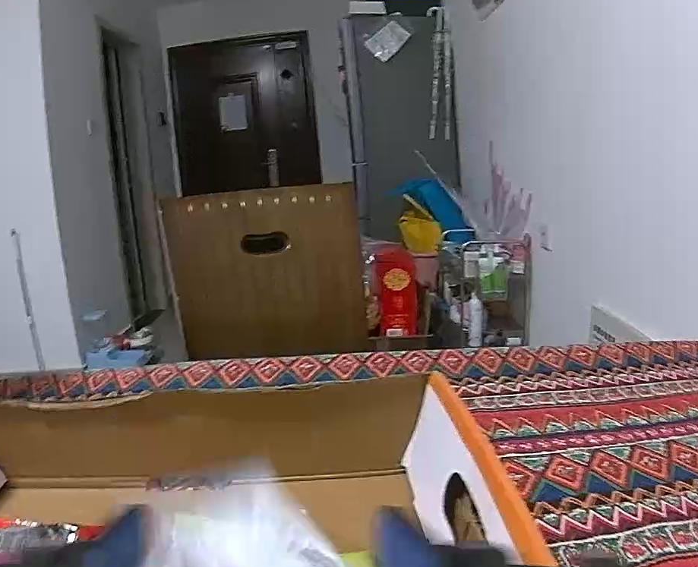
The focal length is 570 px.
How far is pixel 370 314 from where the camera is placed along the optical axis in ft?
6.117

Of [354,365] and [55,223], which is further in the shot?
[55,223]

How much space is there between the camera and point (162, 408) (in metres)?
0.335

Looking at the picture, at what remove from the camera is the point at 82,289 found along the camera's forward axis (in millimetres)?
2724

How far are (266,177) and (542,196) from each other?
3245 millimetres

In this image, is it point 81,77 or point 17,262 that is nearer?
point 17,262

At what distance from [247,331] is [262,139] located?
12.540 ft

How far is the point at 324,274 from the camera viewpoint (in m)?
1.124

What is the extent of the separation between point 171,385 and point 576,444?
1.212 ft

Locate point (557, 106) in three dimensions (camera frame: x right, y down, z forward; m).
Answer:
(0.641, -0.553, 1.588)

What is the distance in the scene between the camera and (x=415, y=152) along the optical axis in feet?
9.654

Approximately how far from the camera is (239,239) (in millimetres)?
1093

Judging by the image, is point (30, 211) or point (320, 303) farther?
point (30, 211)

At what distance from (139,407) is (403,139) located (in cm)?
275.9

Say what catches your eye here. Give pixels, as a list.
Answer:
- white packet [263,564]

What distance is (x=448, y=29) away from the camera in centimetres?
278.7

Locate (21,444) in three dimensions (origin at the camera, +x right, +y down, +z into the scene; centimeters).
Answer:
(-22.5, 10.6, 33.1)

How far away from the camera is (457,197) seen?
2725 mm
